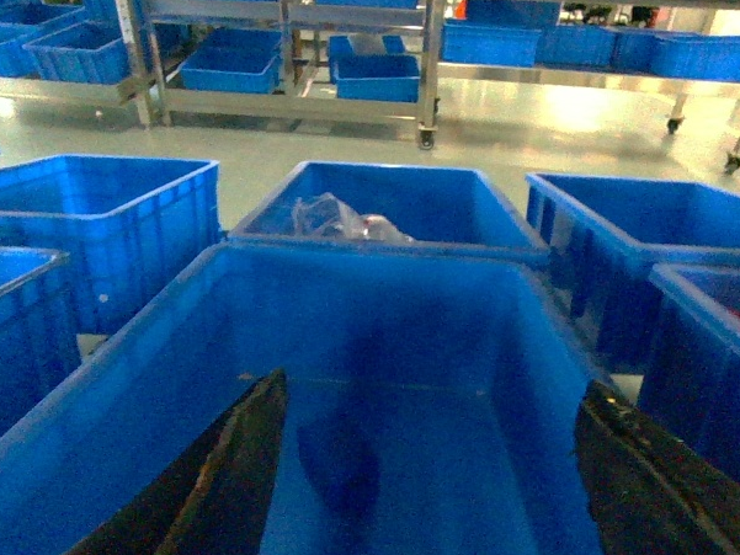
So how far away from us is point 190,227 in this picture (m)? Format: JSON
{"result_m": 0.850}
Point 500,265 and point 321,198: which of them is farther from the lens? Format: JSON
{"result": "point 321,198"}
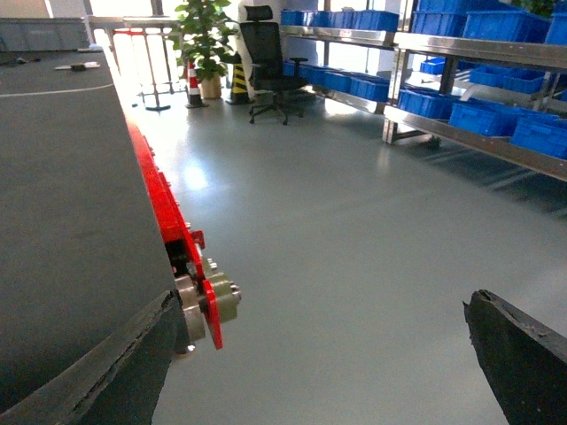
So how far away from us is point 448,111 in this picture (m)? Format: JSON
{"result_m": 2.660}
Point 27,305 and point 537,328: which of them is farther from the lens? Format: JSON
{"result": "point 27,305"}
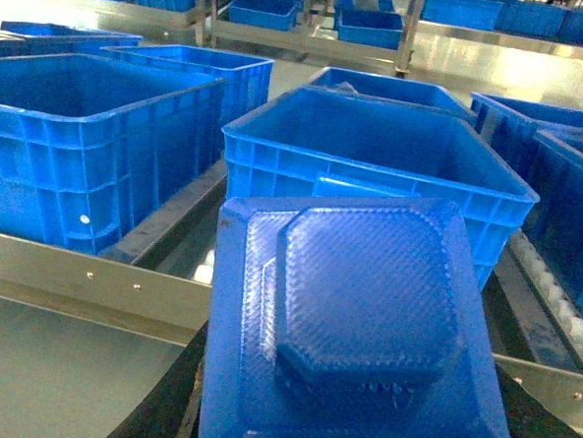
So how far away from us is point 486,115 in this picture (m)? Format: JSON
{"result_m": 1.002}
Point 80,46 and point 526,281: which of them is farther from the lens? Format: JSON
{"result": "point 80,46"}
